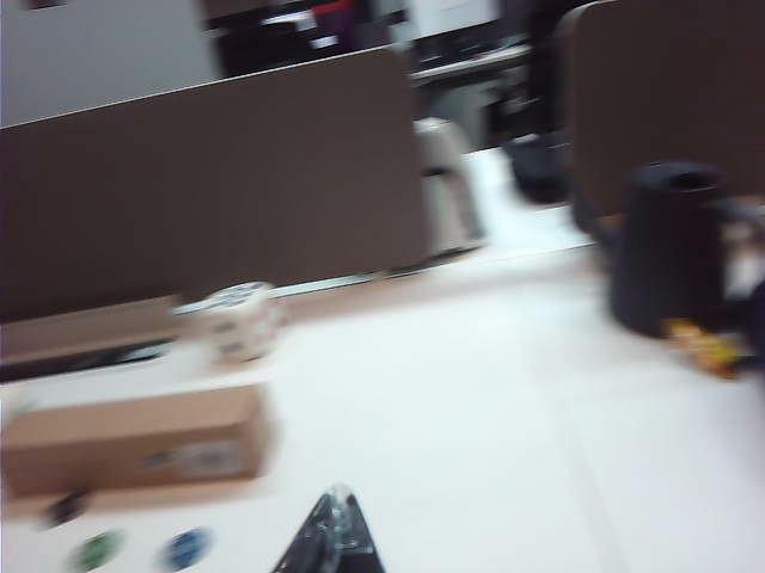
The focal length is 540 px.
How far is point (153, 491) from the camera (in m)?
0.551
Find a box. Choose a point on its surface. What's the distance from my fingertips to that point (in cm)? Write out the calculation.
Where the fingertips would meet: pixel (338, 496), depth ~ 9.6 cm
Box: pixel (197, 436), depth ~ 52.3 cm
Forward = object depth - fingertip depth = 52.3 - 9.6 = 42.7 cm
Right of the fingertips ~ -17.5 cm
Down from the fingertips ~ 10.8 cm
Distance = sqrt(forward**2 + right**2 + down**2) = sqrt(42.7**2 + (-17.5)**2 + 10.8**2) = 47.4 cm
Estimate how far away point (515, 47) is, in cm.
382.6
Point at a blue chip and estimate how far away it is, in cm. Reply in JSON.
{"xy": [187, 548], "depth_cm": 47.7}
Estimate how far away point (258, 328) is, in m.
0.729
